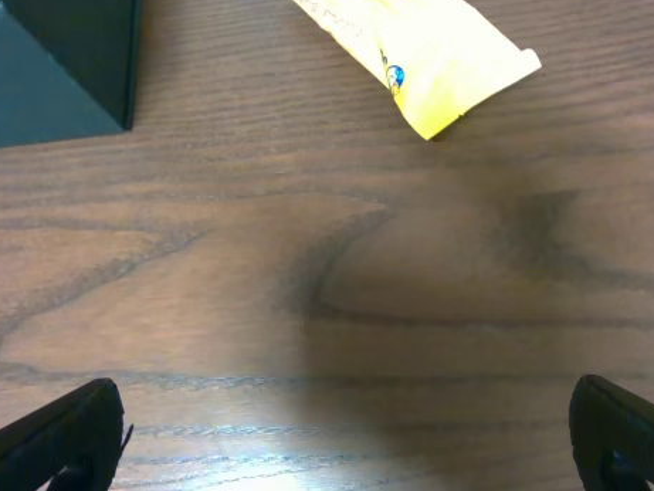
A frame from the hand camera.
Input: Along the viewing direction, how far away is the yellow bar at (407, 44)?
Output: ~18.9cm
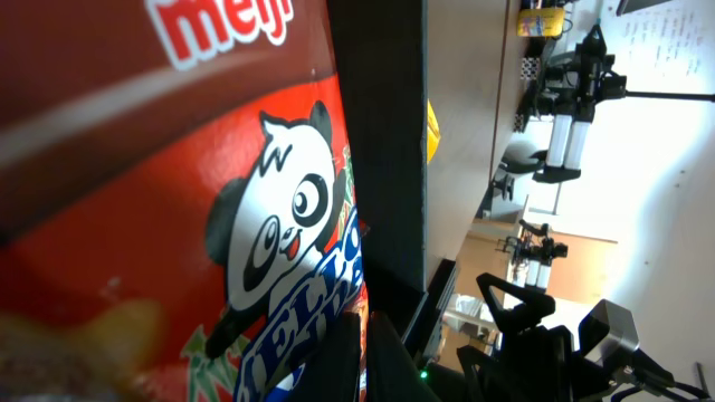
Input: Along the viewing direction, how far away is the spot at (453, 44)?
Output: ~41.8cm
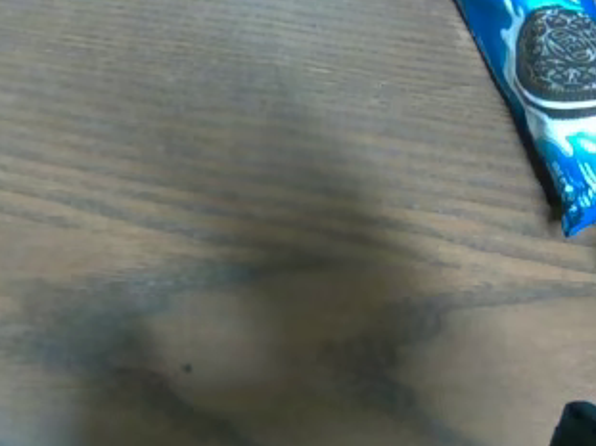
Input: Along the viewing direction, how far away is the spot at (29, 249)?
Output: ~20.2cm
